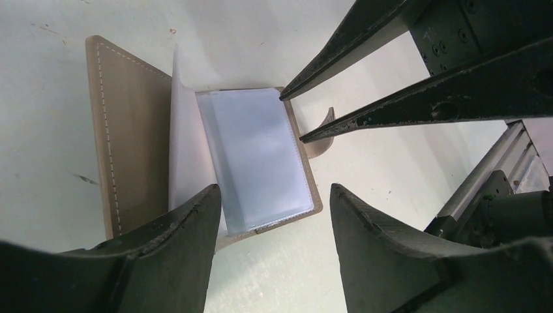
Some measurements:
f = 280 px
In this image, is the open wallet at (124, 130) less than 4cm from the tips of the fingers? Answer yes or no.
no

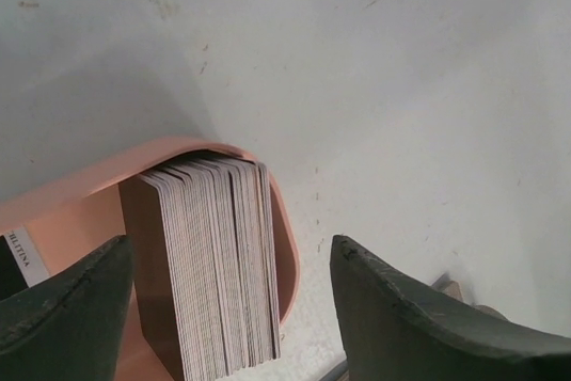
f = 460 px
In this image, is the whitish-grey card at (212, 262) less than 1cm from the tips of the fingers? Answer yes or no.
no

